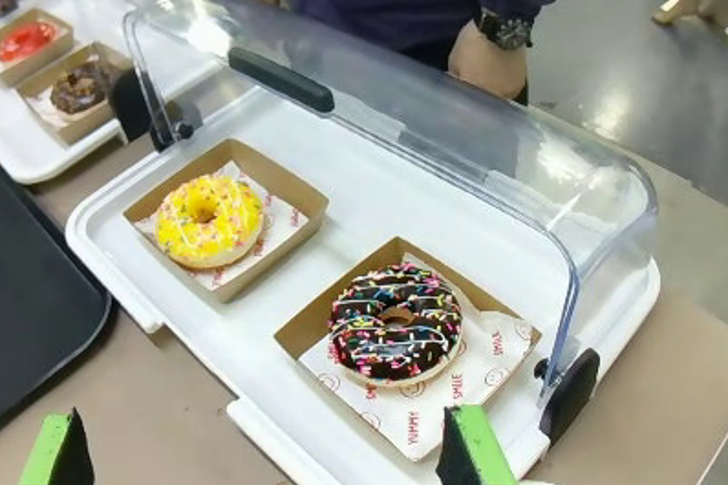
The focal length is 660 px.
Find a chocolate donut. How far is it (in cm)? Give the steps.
Pixel: (397, 321)
Edge pixels: (330, 323), (461, 323)
Apparent size = 461 - 330 = 131 px
Actual size ≈ 9.1 cm
Distance = focal length · actual size / apparent size = 660 · 9.1 / 131 = 45.8 cm
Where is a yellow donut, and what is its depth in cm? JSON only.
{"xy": [209, 220], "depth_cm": 56.5}
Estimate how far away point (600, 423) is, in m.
0.408
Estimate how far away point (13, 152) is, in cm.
72.2
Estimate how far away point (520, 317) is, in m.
0.443
